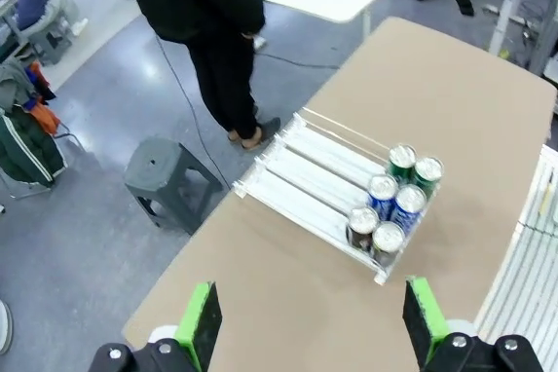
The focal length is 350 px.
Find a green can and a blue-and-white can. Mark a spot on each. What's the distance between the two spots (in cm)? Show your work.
Green can: pixel (403, 156), depth ≈ 62.6 cm
Blue-and-white can: pixel (410, 199), depth ≈ 58.3 cm
Gap in the image plane ≈ 7.6 cm
Depth gap = 62.6 − 58.3 = 4.3 cm
Distance = √(gap in the image plane² + depth gap²) = √(7.6² + 4.3²) = 8.7 cm
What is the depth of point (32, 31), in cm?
237.9
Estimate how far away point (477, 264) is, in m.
0.650
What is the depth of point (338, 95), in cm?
89.4
